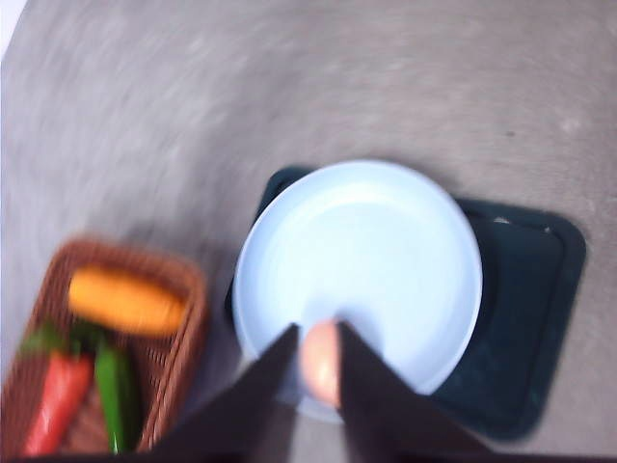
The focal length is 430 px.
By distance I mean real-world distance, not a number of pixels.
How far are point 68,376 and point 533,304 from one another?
39.7 centimetres

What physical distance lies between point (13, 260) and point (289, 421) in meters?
0.576

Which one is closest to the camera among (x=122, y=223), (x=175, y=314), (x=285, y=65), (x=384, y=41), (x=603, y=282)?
(x=603, y=282)

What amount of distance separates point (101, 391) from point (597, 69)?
48.3 cm

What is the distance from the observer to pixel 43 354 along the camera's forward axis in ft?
1.330

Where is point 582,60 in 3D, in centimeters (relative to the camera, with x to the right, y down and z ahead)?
(20.8, -13.3, 34.1)

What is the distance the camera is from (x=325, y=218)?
379mm

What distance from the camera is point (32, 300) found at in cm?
51.0

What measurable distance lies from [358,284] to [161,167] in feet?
0.889

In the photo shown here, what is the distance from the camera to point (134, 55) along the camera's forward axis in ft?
1.838

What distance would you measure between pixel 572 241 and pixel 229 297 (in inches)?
11.02

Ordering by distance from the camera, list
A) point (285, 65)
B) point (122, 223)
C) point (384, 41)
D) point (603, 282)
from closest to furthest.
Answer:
point (603, 282), point (384, 41), point (285, 65), point (122, 223)

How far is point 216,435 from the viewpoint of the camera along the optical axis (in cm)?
7.0

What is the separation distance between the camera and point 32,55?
65.7 cm

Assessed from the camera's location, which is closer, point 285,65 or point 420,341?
point 420,341

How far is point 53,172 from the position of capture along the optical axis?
561 millimetres

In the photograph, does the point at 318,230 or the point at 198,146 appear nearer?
the point at 318,230

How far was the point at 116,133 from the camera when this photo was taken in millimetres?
535

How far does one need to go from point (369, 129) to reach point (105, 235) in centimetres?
31.7

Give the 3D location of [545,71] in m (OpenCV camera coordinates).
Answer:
(0.183, -0.127, 0.351)

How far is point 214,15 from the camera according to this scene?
52.1cm

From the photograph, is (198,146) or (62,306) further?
(198,146)

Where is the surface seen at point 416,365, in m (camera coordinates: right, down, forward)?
(0.072, 0.096, 0.313)
